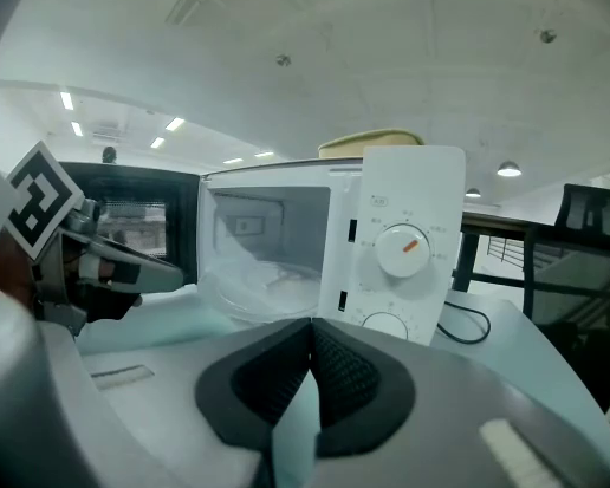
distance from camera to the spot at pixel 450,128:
265.1 centimetres
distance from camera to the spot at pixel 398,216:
12.6 centimetres
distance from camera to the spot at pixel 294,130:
315.1 centimetres
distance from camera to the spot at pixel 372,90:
238.1 centimetres
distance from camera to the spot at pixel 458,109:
211.7 centimetres
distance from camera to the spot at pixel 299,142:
340.1 centimetres
